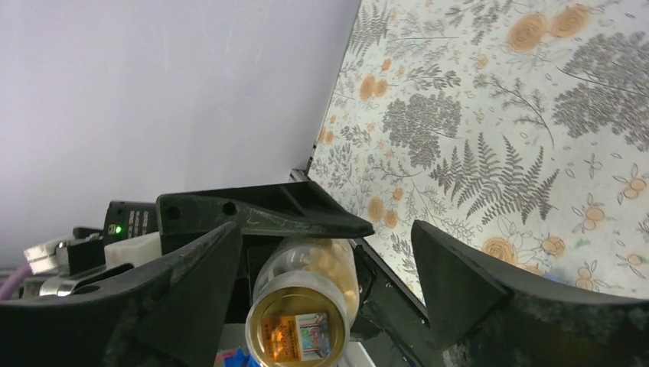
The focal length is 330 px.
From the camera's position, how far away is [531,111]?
13.13 inches

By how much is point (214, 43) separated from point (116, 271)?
57.3 centimetres

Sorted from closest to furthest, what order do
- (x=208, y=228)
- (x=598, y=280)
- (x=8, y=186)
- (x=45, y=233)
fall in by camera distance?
(x=208, y=228), (x=598, y=280), (x=8, y=186), (x=45, y=233)

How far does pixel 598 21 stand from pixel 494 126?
12.3cm

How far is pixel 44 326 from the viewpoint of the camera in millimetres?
48

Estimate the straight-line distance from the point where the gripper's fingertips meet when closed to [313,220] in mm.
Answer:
29

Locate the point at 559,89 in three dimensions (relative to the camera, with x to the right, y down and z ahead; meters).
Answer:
(0.222, -0.094, 0.313)

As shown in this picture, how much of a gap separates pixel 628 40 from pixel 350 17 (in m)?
0.510

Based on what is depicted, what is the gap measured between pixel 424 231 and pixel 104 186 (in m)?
0.744

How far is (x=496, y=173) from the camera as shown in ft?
1.182

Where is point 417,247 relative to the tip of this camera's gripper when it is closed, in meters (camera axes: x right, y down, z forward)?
(0.039, 0.007, -0.010)

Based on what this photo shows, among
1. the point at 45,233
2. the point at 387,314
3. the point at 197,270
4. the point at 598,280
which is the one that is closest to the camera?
the point at 197,270

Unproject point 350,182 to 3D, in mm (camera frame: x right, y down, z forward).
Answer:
(41, -9, 608)

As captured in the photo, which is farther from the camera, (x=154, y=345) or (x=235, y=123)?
(x=235, y=123)

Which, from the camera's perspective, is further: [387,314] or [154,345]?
[387,314]

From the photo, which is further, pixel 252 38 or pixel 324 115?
pixel 324 115

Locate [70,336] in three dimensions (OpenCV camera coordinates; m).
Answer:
(-0.041, 0.024, 0.052)

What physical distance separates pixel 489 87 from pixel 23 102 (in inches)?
29.09

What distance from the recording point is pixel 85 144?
2.076 feet

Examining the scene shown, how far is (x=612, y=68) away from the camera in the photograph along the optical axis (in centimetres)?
27.9

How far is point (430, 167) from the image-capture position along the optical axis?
44.3 cm

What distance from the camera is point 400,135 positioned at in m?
0.502

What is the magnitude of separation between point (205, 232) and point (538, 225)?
0.302 m

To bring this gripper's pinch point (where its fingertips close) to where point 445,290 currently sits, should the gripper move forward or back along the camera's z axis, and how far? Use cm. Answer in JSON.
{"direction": "back", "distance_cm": 4.3}

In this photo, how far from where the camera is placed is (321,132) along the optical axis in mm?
721

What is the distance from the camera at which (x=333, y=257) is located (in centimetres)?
15.9

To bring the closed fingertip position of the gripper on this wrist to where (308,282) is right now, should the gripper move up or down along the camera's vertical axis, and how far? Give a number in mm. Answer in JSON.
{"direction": "down", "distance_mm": 18}
